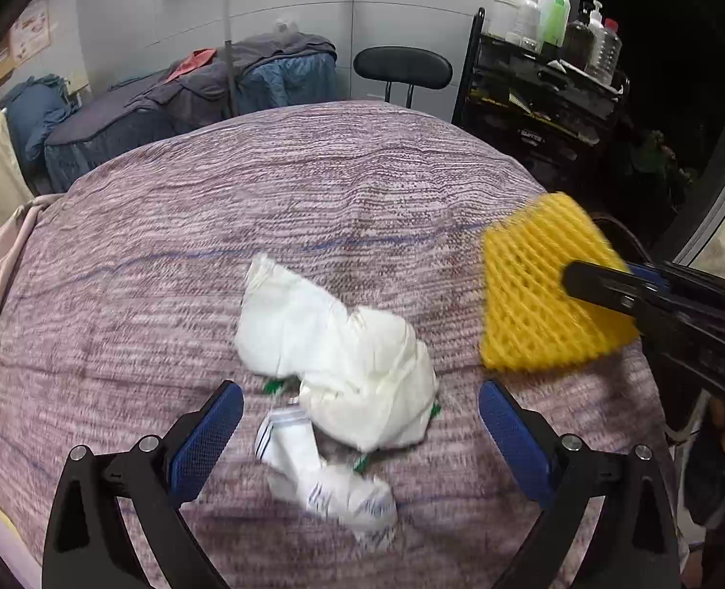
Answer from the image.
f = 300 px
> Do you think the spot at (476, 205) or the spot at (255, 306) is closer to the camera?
spot at (255, 306)
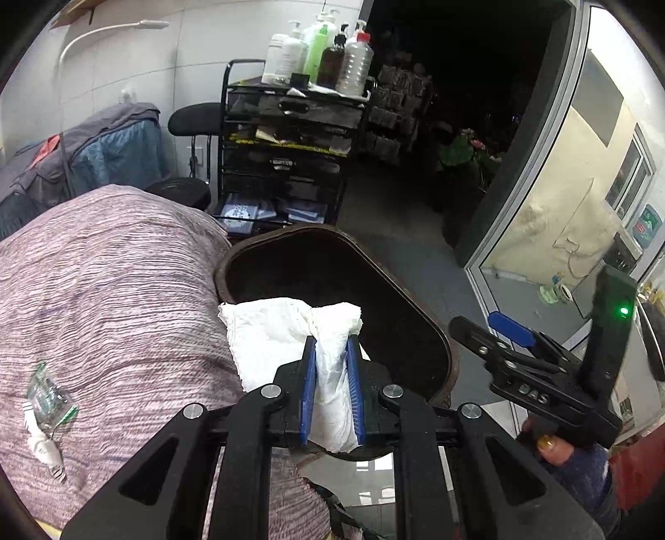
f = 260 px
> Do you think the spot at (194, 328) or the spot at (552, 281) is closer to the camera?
spot at (194, 328)
